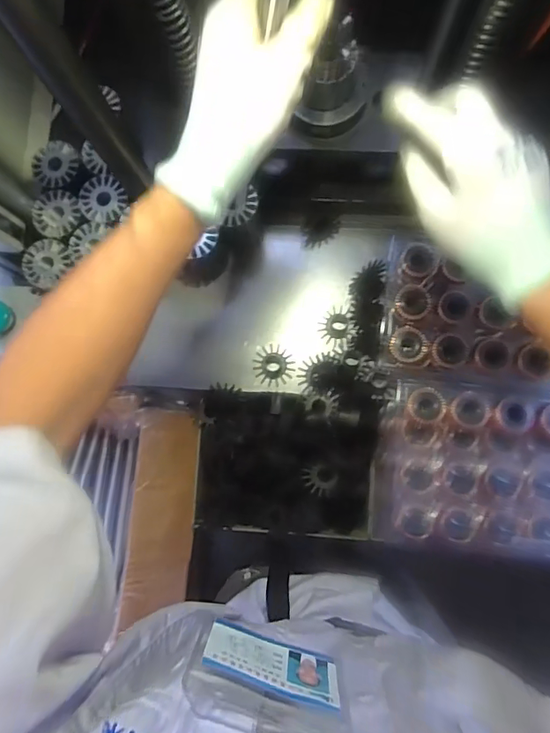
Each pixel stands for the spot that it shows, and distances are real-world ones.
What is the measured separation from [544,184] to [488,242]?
51 millimetres

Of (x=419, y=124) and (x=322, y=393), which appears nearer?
(x=419, y=124)

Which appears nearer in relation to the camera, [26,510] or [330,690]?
[26,510]

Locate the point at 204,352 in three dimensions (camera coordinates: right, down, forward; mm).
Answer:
(-84, -16, 585)

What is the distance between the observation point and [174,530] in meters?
0.596

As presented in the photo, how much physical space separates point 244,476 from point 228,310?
19.6 centimetres

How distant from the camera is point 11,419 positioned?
0.966 feet

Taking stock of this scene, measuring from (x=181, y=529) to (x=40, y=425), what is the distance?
1.125ft

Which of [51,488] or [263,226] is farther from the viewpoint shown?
[263,226]

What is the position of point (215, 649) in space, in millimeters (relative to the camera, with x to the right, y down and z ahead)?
(-37, 177, 308)

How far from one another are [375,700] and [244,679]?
9.3 cm

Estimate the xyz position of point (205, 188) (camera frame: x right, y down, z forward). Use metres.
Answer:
(-0.042, -0.108, 0.299)

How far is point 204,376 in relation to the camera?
57.9 centimetres

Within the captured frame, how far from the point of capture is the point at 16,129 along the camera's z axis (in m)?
0.605

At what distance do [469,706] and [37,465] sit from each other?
312 millimetres

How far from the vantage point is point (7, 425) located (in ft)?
0.962

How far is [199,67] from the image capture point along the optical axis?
0.296 metres

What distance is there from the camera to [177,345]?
593 millimetres

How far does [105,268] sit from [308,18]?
19.1 centimetres

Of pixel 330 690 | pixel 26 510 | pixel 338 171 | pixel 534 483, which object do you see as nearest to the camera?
pixel 26 510

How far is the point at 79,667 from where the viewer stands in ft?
0.868

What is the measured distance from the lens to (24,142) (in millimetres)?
625

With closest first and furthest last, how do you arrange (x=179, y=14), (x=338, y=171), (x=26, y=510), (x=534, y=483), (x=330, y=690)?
(x=26, y=510), (x=330, y=690), (x=179, y=14), (x=534, y=483), (x=338, y=171)
